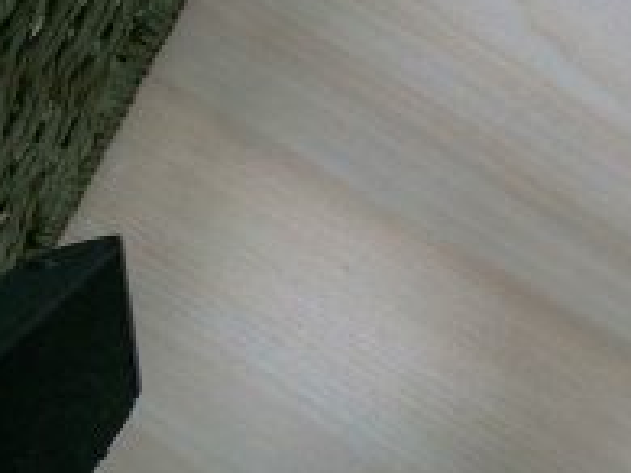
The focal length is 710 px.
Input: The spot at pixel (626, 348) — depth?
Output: 157 millimetres
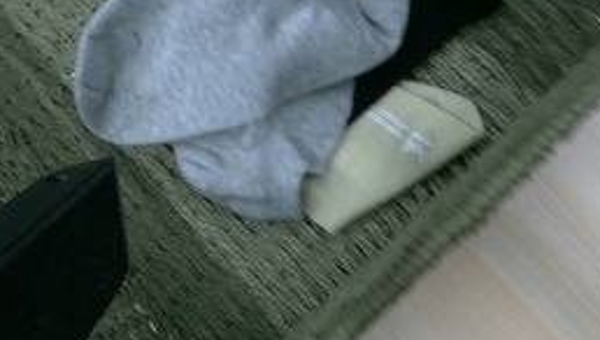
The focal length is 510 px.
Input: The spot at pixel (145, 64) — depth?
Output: 220 millimetres
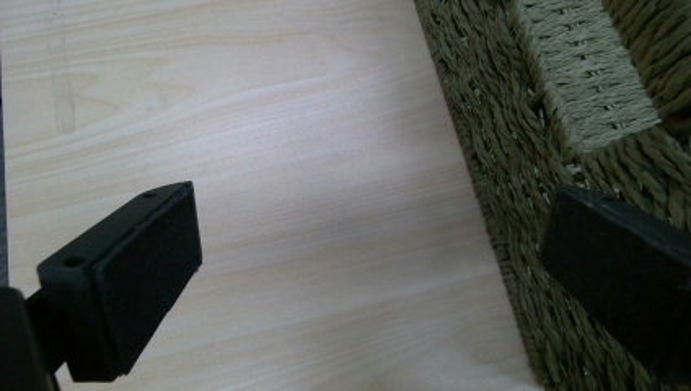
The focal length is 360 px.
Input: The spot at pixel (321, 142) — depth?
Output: 189 millimetres
